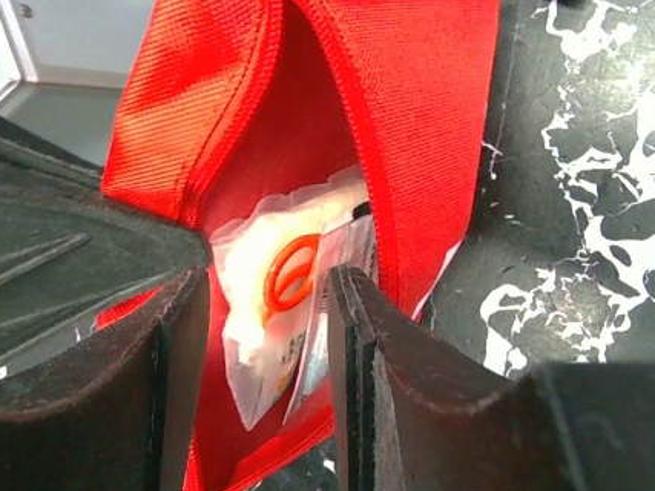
> the depth at the spot at pixel (235, 23)?
[A] 13.7 centimetres
[B] 6.6 centimetres
[A] 13.7 centimetres
> How far does the camera sit from the spot at pixel (649, 17)?
[A] 95.7 centimetres
[B] 21.5 centimetres
[C] 45.3 centimetres
[B] 21.5 centimetres
> Compute the norm of the vector from the spot at pixel (235, 23) to the spot at pixel (640, 230).
[A] 42.2 centimetres
[B] 26.8 centimetres
[C] 17.1 centimetres
[D] 66.3 centimetres
[C] 17.1 centimetres
> I'd like the distance from the camera to the spot at pixel (583, 319).
[A] 40.9 centimetres
[B] 24.2 centimetres
[B] 24.2 centimetres
> The spot at pixel (200, 313) or the spot at pixel (640, 230), farther from camera?
[A] the spot at pixel (640, 230)
[B] the spot at pixel (200, 313)
[A] the spot at pixel (640, 230)
> The spot at pixel (649, 17) from the spot at pixel (200, 313), distance?
[A] 9.3 centimetres
[B] 19.0 centimetres
[B] 19.0 centimetres
> I'd like to know the distance between the spot at pixel (321, 22) and the spot at pixel (620, 146).
[A] 7.4 centimetres
[B] 4.0 centimetres
[C] 13.9 centimetres
[C] 13.9 centimetres
